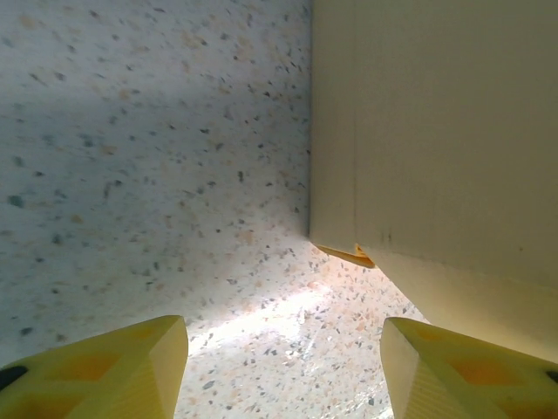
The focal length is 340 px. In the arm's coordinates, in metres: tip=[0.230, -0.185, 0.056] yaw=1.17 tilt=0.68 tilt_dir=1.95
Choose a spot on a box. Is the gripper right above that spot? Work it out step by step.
Box: pixel (436, 131)
Spot straight below the gripper: (225, 295)
Offset right in the image ≈ 0.028 m
Offset up in the image ≈ 0.053 m
Image right, in the arm's axes = (cos(yaw), sin(yaw)) = (cos(1.17), sin(1.17)) = (0.390, 0.921)
Image up, in the arm's axes = (-sin(yaw), cos(yaw)) = (-0.921, 0.390)
Move = offset right × image right + offset up × image up = 0.028 × (0.390, 0.921) + 0.053 × (-0.921, 0.390) = (-0.038, 0.046) m
Target = tip + move = (0.230, -0.185) + (-0.038, 0.046) = (0.192, -0.139) m
Distance to move = √((-0.038)² + 0.046²) = 0.060 m
Lined up (within 0.02 m)? 0.060 ≥ 0.02, so no
